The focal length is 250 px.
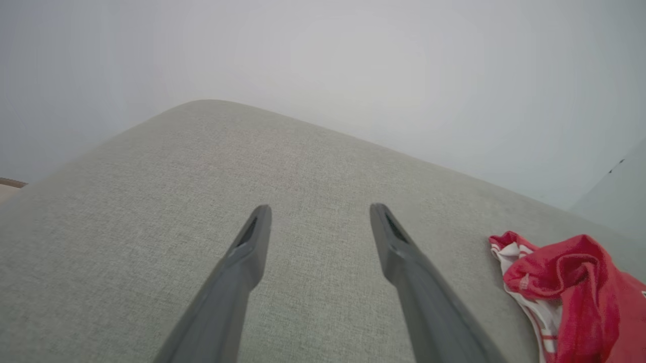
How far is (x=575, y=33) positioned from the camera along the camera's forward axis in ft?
1.53

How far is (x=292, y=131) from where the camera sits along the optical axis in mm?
395

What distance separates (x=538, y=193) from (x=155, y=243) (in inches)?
36.73

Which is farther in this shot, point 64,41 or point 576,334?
point 64,41

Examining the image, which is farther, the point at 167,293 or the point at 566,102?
the point at 566,102

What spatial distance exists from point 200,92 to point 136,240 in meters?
0.50

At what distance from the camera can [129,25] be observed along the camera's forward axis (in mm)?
522

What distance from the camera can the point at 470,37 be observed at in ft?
1.64

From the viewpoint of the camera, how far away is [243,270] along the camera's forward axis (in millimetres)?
72

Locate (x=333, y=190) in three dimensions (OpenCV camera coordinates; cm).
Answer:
(1.5, 1.9, 29.6)

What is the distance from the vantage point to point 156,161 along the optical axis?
0.28m

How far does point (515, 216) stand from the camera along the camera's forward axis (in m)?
0.34

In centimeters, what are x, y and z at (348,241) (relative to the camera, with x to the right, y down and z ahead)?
(2.8, 6.6, 24.5)

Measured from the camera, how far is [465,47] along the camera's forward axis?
51.2 cm

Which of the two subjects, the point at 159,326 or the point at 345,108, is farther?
the point at 345,108

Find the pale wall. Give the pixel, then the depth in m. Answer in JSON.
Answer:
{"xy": [323, 50], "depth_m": 0.536}

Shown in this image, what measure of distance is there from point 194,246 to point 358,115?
1.632 feet
